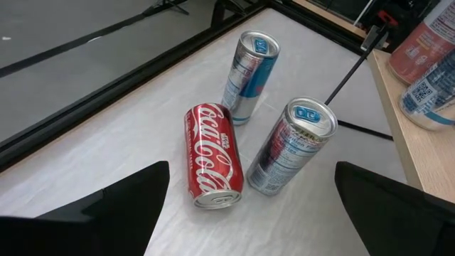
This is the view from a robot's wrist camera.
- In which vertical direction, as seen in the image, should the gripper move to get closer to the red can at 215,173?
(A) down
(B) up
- A
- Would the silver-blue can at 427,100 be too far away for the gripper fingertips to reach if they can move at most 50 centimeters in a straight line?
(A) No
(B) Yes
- A
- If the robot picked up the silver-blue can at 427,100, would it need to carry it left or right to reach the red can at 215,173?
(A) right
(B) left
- B
